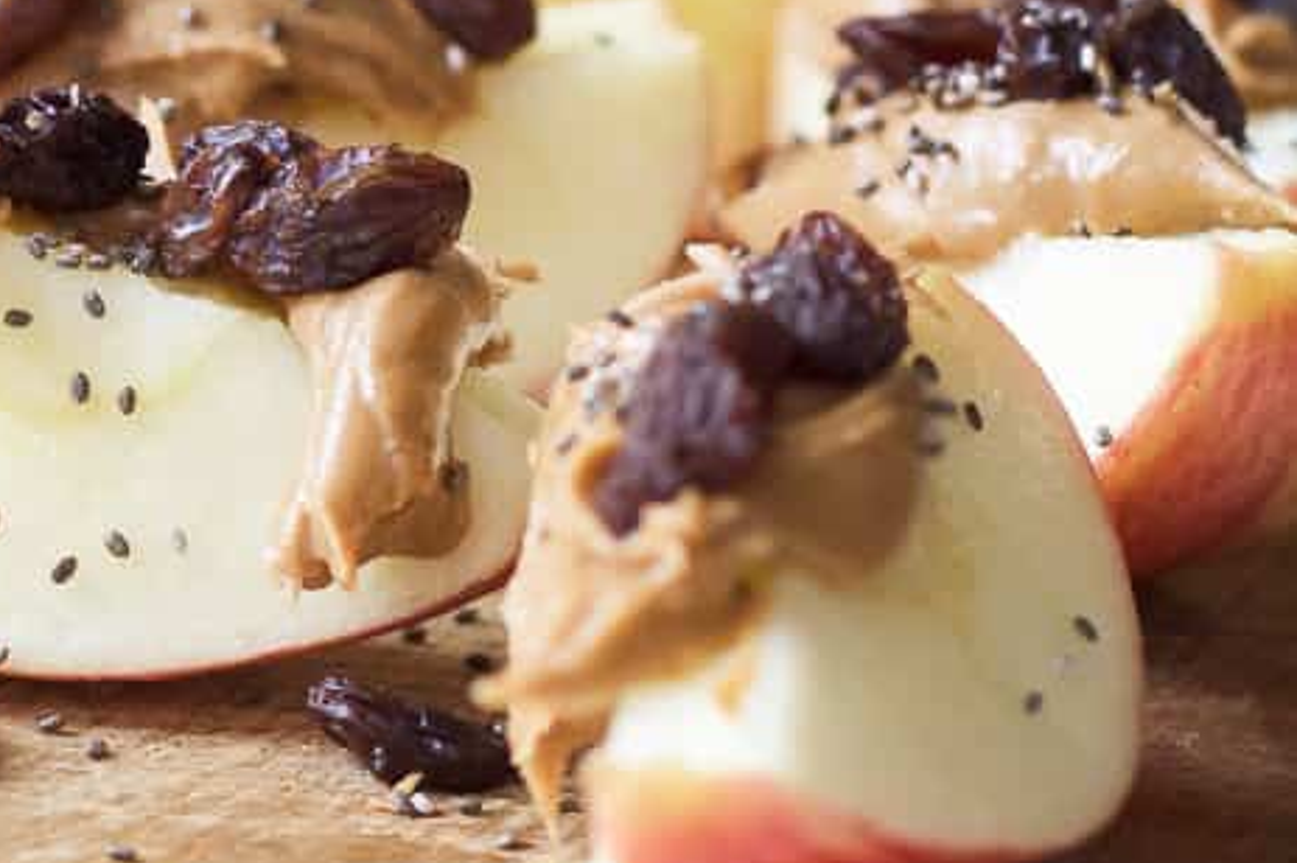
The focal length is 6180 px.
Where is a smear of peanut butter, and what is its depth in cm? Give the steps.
Location: (682, 542)
Opposite edges: (488, 699), (903, 368)
Apparent size = √((903 − 488)² + (699 − 368)²) = 531 px
True size ≈ 3.4 cm
Depth = focal length × true size ÷ apparent size = 6180 × 3.4 ÷ 531 = 39.6 cm
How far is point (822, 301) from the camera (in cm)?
41.0
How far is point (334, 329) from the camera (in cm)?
44.1
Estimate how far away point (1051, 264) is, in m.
0.470
